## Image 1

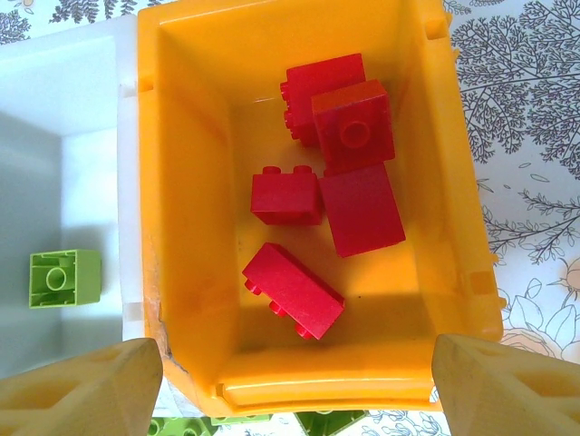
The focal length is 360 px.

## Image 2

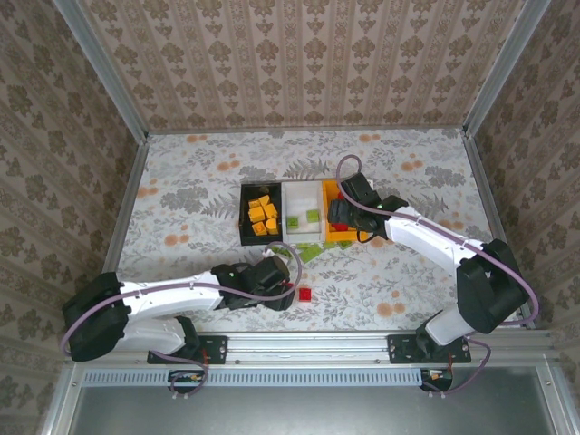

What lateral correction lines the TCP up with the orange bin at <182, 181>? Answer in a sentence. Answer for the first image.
Measured left/right from the fingertips, the orange bin at <182, 181> sits 47 millimeters left.
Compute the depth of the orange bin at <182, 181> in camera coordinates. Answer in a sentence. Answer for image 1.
The orange bin at <182, 181> is at a depth of 150 millimeters.
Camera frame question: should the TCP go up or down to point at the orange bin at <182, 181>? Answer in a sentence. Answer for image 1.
To face the orange bin at <182, 181> head-on, the arm should shift in its camera frame up.
